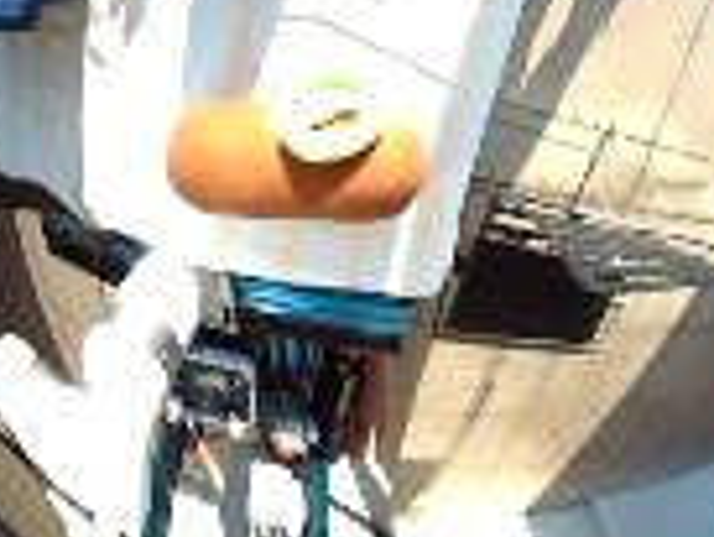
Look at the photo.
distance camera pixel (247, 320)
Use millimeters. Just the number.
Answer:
585
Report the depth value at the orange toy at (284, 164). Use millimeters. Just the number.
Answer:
261
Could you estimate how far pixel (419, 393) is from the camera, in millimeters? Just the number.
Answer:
1769
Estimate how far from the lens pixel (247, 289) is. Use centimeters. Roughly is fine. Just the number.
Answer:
55
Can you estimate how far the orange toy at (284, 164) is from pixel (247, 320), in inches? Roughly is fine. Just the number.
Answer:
14
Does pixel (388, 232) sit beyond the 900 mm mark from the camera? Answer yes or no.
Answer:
No.
